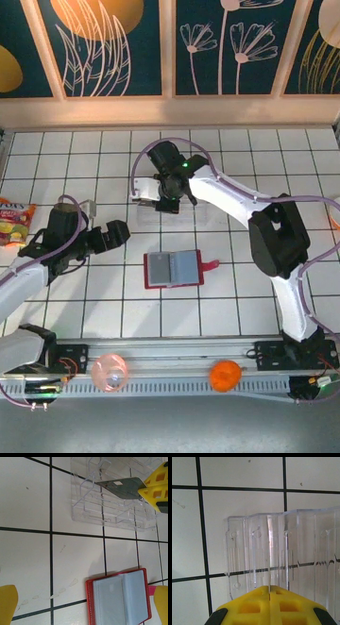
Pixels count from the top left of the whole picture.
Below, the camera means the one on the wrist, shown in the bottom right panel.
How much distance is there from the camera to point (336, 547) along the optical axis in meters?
0.196

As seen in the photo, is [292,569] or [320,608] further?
[292,569]

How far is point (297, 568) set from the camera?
185 millimetres

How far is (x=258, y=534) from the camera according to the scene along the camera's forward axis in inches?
6.71

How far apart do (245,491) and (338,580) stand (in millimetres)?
187

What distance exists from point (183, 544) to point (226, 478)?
0.088 m

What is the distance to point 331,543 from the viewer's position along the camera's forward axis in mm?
194

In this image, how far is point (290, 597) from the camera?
2.83 inches

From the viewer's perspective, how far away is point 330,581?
198 mm

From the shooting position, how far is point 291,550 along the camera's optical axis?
0.594 ft

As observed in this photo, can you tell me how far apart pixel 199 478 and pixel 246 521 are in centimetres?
6.8

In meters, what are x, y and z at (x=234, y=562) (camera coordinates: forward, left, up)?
(0.167, 0.025, -0.026)

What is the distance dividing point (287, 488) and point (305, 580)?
126 mm

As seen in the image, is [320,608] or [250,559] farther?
[250,559]

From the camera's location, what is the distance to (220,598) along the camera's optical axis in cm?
16.8

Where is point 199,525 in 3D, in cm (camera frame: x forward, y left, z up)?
(15.7, 6.2, 1.7)

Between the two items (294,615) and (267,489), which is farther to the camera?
(267,489)
